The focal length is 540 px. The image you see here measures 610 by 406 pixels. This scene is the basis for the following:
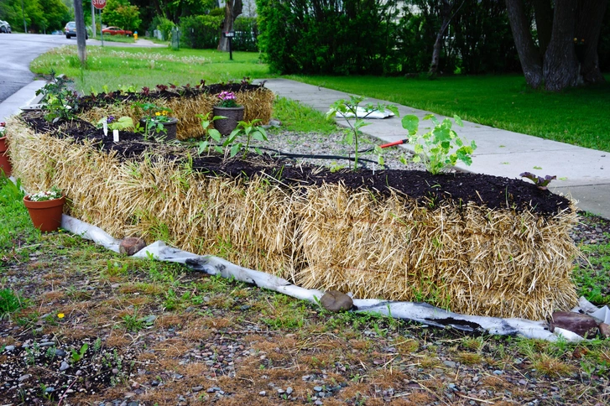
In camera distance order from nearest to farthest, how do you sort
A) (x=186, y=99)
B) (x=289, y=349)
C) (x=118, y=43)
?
1. (x=289, y=349)
2. (x=186, y=99)
3. (x=118, y=43)

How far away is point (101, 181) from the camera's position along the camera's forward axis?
13.5 feet

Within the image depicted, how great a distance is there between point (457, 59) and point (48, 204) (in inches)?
601

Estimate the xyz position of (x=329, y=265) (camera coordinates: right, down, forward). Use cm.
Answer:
(14, 36, 308)

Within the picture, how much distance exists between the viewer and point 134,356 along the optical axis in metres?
2.44

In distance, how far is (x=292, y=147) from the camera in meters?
7.01

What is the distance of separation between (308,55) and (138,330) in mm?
14821

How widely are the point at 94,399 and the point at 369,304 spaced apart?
4.70ft

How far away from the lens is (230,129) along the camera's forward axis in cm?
781

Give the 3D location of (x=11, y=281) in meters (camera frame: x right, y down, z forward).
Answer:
(-1.79, 0.48, 3.29)

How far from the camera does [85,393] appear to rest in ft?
7.16

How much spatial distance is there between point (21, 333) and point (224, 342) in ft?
3.30

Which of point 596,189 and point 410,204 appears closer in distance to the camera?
point 410,204

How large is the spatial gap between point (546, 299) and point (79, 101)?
516cm

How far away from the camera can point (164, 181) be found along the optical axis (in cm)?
368

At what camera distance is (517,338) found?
8.74ft

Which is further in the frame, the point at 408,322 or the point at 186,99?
the point at 186,99

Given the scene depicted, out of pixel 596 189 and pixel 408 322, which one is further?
pixel 596 189

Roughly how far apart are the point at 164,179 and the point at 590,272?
2.85 m

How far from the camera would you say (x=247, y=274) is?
328 cm

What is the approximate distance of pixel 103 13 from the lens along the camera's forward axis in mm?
48781

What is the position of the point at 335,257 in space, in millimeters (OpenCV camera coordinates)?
(172, 307, 3059)

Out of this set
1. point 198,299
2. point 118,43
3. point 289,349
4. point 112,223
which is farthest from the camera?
point 118,43
